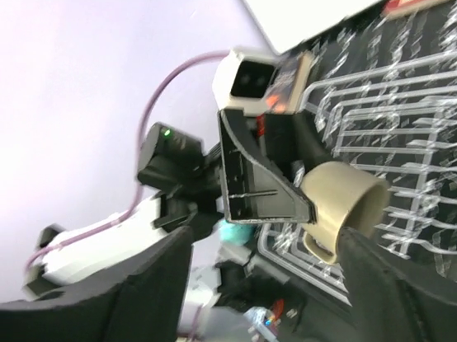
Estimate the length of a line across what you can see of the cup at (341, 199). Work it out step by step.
Real span ~ 7.3 cm
Opposite edges: (316, 255), (356, 168)
Apparent span = sqrt((356 - 316)**2 + (255 - 168)**2) = 96 px
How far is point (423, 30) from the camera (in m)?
0.538
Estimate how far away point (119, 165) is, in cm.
78.2
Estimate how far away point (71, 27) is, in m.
0.690
